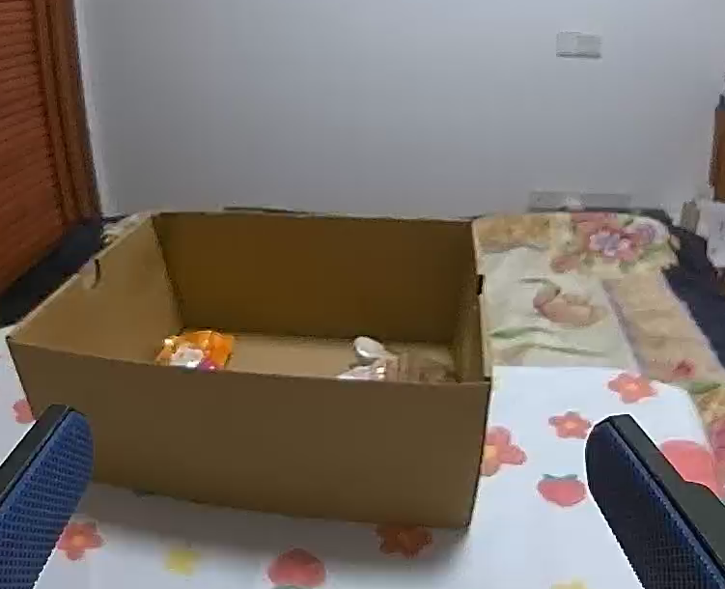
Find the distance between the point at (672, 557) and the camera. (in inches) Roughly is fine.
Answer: It's about 3 inches away.
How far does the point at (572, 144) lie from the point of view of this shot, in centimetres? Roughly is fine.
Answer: I'd say 211 centimetres.
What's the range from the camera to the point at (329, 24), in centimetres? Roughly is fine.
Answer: Somewhere near 200 centimetres.
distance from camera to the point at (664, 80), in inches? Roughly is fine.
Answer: Its depth is about 76 inches.
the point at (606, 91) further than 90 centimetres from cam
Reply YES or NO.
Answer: YES.
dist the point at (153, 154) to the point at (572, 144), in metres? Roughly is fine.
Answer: 1.69 metres
